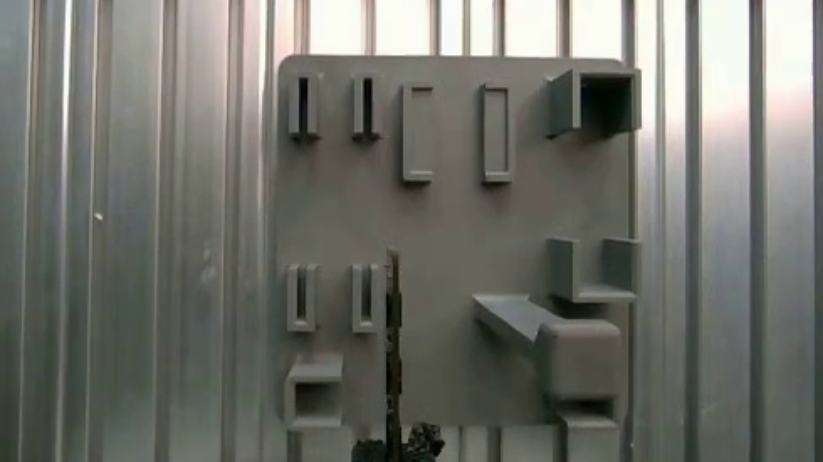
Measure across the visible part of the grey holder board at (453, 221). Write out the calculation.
Actual size: about 21.5 cm
Endpoints: (451, 423), (456, 57)
Size in the image = sqrt((456 - 451)^2 + (423 - 57)^2) = 366 px
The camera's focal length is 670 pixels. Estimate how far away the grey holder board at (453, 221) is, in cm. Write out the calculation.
Depth = focal length * actual size / size in the image = 670 * 21.5 / 366 = 39.4 cm
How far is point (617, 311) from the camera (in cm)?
39.3
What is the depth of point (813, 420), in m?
0.40
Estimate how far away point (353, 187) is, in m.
0.39
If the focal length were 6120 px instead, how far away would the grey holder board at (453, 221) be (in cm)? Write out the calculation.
Depth = focal length * actual size / size in the image = 6120 * 21.5 / 366 = 359.5 cm
